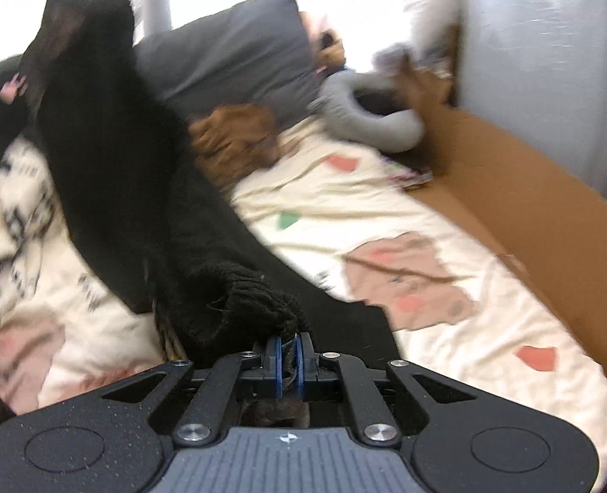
Prompt: Pixel (370,490) closer than pixel (337,80)? Return JSON.
Response: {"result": true}

Prompt: If I'm looking through this camera, how far away is pixel (153,365) in meters? Return JSON.
Response: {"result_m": 0.365}

Prompt: Which of these is closer to the viewer: pixel (337,273) or pixel (196,74)? Return JSON.
Response: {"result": "pixel (337,273)"}

Prompt: Can you estimate how far pixel (370,490) is from pixel (153,365) in meters? Return JSON.
Response: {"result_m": 0.403}

Prompt: Checking: how far is pixel (458,410) from my camera right now in meters? Return JSON.
Response: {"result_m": 0.061}

Prompt: What is the depth value of pixel (474,264) in meters? Return JSON.
Response: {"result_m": 0.517}

Prompt: Distance of pixel (458,410) relative to pixel (337,80) in meters? Return JSON.
Response: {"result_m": 0.890}

